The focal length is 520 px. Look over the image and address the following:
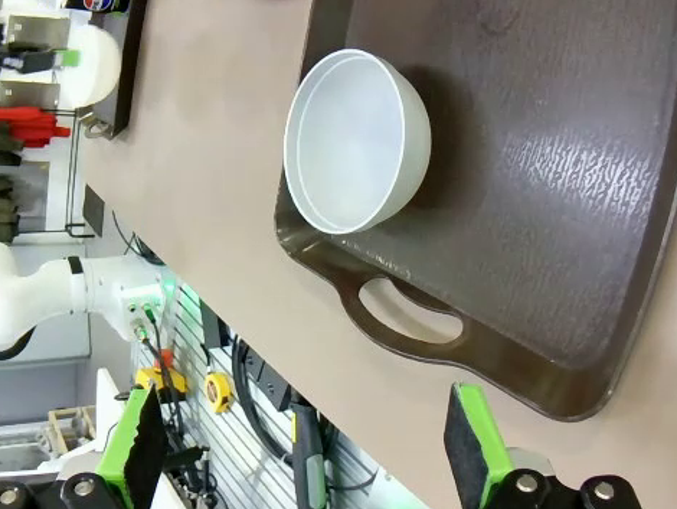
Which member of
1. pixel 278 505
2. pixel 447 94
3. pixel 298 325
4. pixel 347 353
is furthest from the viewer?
pixel 278 505

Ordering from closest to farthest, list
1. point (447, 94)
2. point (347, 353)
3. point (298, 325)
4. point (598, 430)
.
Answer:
point (598, 430) < point (447, 94) < point (347, 353) < point (298, 325)

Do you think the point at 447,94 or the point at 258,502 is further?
the point at 258,502

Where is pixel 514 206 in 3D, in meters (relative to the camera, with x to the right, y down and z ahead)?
(0.099, -0.026, 0.281)

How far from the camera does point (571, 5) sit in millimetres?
241

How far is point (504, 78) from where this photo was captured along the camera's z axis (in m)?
0.279

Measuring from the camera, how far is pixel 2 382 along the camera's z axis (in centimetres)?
365.3

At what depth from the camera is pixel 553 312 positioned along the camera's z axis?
265 mm

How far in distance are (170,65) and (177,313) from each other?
1.674ft

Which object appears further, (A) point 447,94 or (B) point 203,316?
(B) point 203,316

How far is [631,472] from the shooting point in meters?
0.227

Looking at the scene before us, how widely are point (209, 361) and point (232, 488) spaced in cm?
23.5

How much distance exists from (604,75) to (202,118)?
45.3 cm

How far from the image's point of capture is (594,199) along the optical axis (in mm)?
245

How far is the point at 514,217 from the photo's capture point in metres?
0.281

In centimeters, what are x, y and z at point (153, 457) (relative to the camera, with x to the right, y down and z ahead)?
(-4.4, 4.9, 11.4)

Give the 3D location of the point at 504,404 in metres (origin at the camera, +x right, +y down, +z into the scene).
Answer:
(0.099, 0.088, 0.290)

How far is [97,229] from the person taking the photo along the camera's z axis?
4056mm

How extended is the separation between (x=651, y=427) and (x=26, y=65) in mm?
752

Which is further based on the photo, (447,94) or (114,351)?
(114,351)

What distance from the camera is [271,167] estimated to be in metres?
0.467

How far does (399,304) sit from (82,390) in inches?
183.15

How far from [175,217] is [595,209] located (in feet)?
1.705
